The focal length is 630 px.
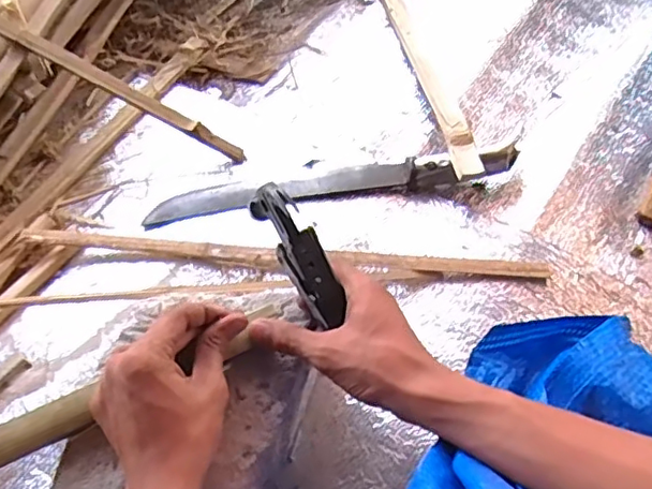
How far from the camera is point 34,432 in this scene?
0.416 meters

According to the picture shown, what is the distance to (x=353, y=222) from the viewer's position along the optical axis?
2.088 ft

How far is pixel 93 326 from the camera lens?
587 mm

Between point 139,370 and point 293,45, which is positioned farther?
point 293,45

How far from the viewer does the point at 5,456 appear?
0.414 m

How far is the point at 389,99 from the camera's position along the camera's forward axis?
73.3 cm

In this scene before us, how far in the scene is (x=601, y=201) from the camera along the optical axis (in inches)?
24.94

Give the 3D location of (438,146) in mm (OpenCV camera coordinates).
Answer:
(121, -106, 683)

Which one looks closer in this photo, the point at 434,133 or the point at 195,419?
the point at 195,419

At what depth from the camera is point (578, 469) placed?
1.102 feet

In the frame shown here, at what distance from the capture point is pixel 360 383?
410mm

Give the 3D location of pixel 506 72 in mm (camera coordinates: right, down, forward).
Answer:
(210, -200, 737)

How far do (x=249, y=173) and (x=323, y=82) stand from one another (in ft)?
0.521

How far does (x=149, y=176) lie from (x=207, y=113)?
108 millimetres

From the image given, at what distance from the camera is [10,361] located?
0.578 metres

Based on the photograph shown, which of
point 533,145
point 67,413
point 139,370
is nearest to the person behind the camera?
point 139,370

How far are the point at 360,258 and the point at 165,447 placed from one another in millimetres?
274

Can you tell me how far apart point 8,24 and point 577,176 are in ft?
1.990

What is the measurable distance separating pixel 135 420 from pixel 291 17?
24.78 inches

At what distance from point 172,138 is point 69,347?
268mm

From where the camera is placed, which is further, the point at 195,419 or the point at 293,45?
the point at 293,45

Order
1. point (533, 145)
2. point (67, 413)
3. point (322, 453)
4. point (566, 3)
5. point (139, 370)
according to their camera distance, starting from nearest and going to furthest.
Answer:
1. point (139, 370)
2. point (67, 413)
3. point (322, 453)
4. point (533, 145)
5. point (566, 3)

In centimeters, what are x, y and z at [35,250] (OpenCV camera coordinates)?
(-29.4, 0.6, 64.3)
